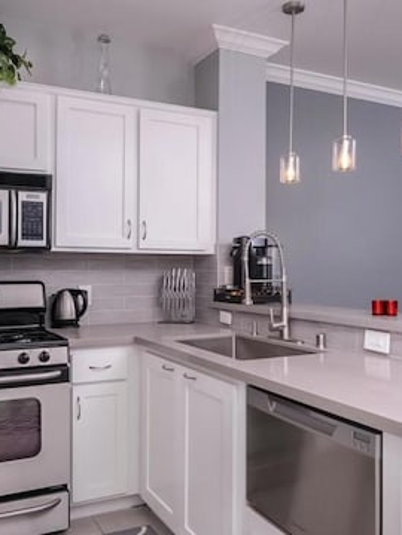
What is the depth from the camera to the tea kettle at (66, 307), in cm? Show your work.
Edges: (69, 288), (69, 327)
Real span parallel to the image plane ≈ 22.4 cm
Span in the image = 327 − 288 = 39 px
Focal length ≈ 520 px
Distance = focal length × real span / span in the image = 520 × 22.4 / 39 = 298.7 cm
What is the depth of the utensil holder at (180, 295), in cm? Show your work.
Edges: (177, 267), (177, 323)
Real span parallel to the image plane ≈ 35.2 cm
Span in the image = 323 − 267 = 56 px
Distance = focal length × real span / span in the image = 520 × 35.2 / 56 = 326.9 cm
